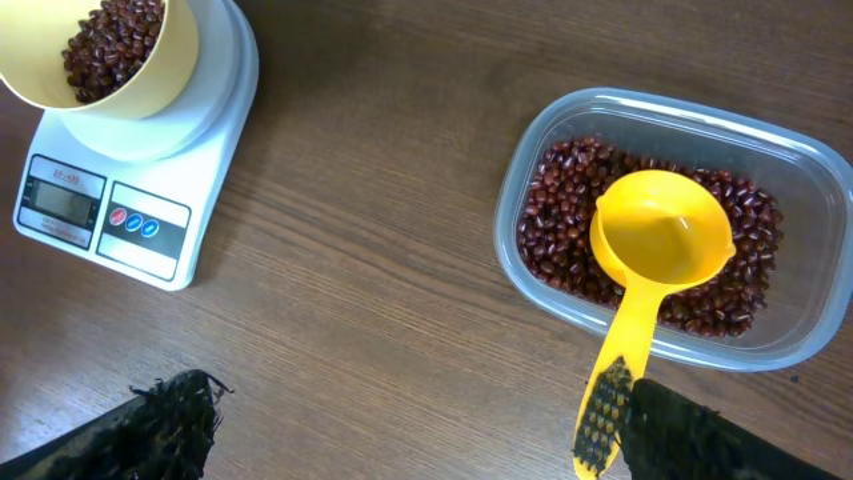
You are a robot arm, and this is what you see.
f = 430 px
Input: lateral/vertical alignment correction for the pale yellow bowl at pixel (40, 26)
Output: 255 mm left, 82 mm up
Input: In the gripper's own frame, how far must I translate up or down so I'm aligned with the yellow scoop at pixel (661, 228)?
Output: 22 mm down
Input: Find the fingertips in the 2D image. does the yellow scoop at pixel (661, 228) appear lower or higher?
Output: higher
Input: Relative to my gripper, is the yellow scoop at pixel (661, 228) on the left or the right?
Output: right
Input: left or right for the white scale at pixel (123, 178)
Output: left
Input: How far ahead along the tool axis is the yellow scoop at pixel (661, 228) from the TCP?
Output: approx. 147 mm
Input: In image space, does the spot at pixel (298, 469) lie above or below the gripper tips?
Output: below
